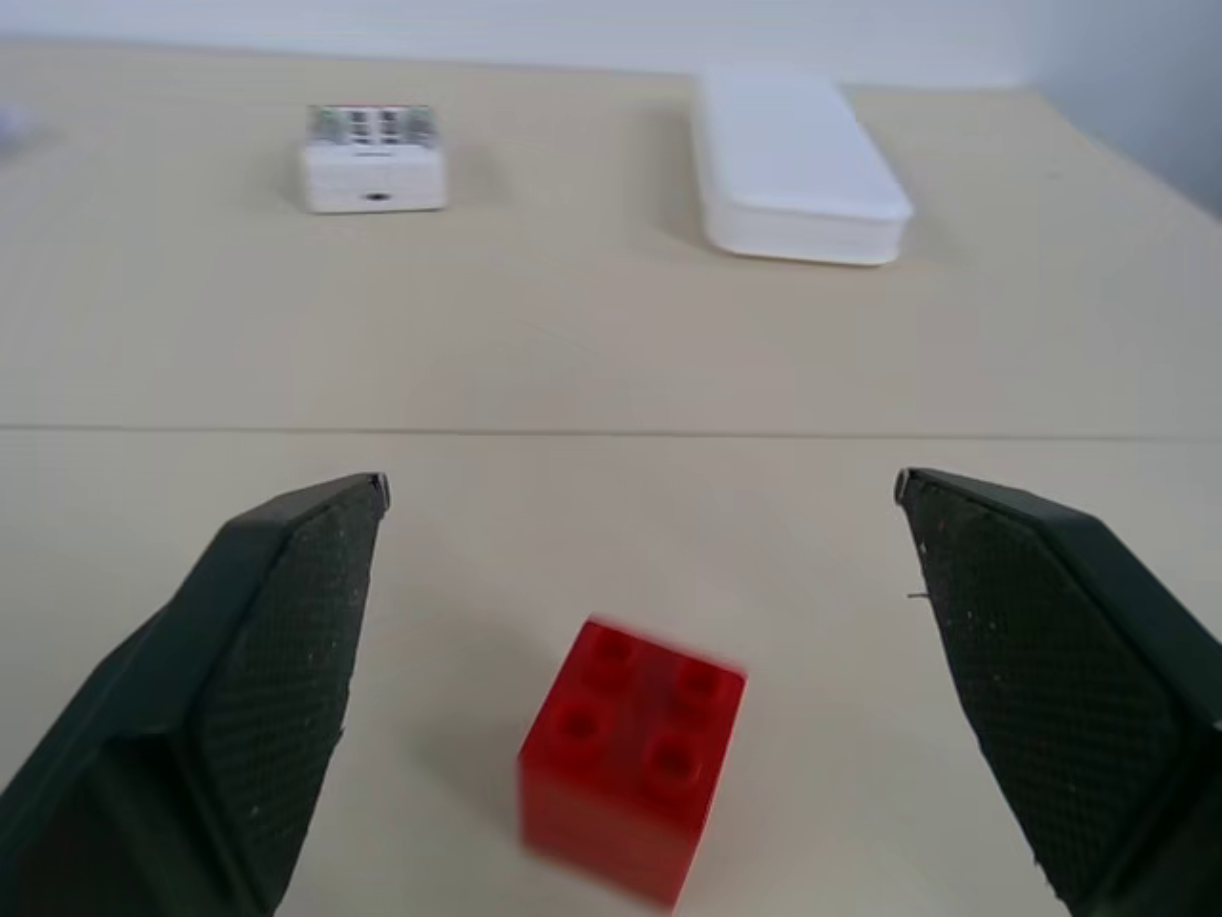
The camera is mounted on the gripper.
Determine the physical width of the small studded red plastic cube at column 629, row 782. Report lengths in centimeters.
About 3.3 cm
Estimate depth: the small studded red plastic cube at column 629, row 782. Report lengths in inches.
About 4.9 in
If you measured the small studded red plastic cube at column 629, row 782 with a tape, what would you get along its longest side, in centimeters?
About 4.6 cm
